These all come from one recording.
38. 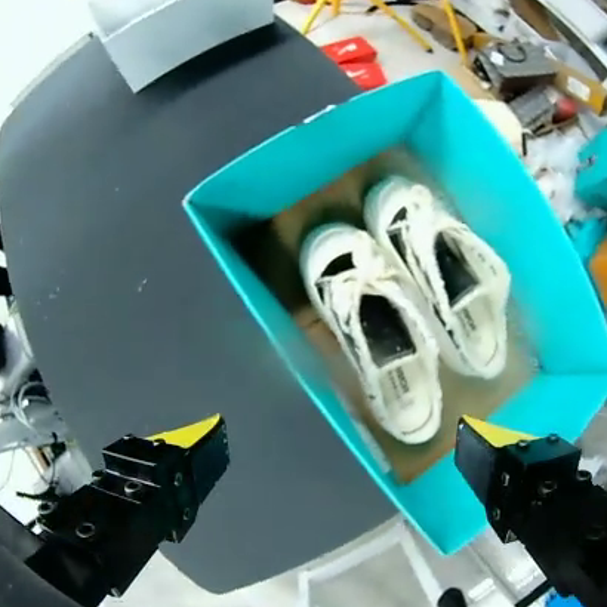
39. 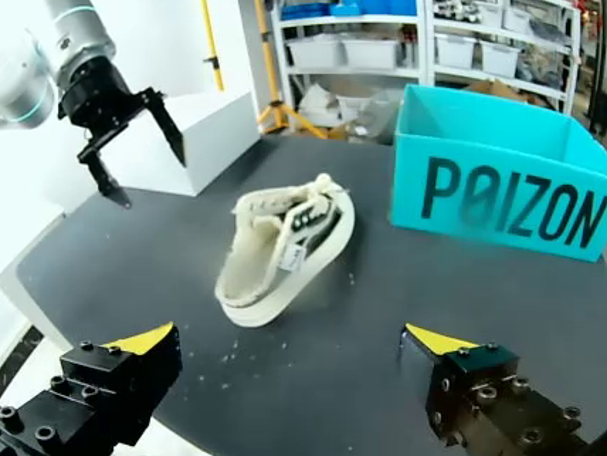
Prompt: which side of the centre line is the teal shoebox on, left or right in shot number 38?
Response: Right.

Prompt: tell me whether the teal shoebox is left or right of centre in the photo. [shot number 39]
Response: Right.

